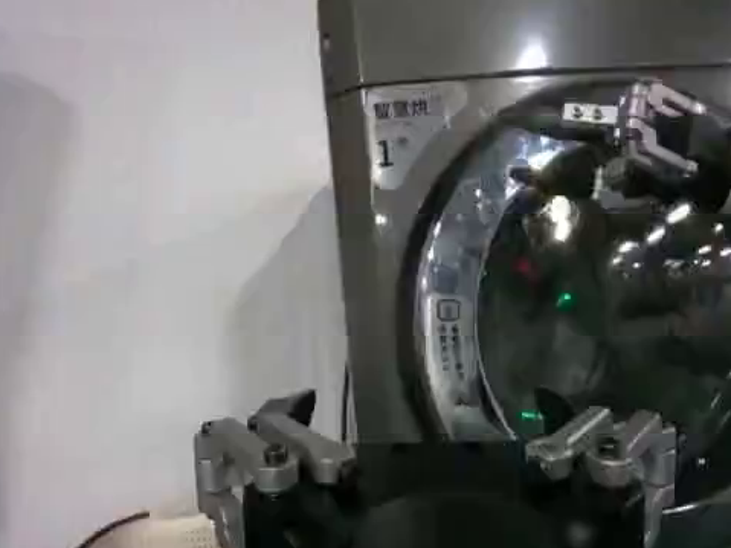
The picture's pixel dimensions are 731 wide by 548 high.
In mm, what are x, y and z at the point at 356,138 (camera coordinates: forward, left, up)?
(619, 10, 165)

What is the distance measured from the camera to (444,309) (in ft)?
1.948

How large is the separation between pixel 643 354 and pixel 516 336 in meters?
0.160

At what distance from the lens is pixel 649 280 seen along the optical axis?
601mm

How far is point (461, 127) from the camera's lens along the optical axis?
618 millimetres

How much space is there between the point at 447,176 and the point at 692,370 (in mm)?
392

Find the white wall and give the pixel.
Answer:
[116, 223]

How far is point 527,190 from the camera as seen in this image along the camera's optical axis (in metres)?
0.619

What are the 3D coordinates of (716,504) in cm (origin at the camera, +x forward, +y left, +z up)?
(55.7, -41.6, -27.4)

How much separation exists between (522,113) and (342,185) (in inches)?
9.59

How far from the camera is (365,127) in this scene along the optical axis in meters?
0.612

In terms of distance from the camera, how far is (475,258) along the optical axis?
0.603 metres

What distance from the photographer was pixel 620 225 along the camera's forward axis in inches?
23.74

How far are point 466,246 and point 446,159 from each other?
0.361 ft

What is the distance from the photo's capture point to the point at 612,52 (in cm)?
64.2
